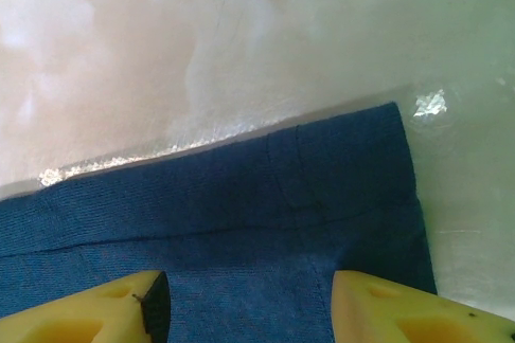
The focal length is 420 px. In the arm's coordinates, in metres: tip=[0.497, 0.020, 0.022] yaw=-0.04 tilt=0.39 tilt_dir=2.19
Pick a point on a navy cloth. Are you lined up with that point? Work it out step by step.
Navy cloth: at (250, 224)
Going straight down, the gripper lands at: (255, 281)
Gap right in the image ≈ -0.002 m
Gap up in the image ≈ 0.014 m
Image right, in the arm's axes = (cos(yaw), sin(yaw)) = (cos(-0.04), sin(-0.04)) = (0.999, -0.040)
Image up, in the arm's axes = (-sin(yaw), cos(yaw)) = (0.040, 0.999)
Move = gap right × image right + gap up × image up = -0.002 × (0.999, -0.040) + 0.014 × (0.040, 0.999) = (-0.001, 0.014) m
Goal = tip + move = (0.497, 0.020) + (-0.001, 0.014) = (0.496, 0.034) m
Distance to move = √((-0.001)² + 0.014²) = 0.014 m
Lined up (within 0.02 m)? 0.014 < 0.02, so yes
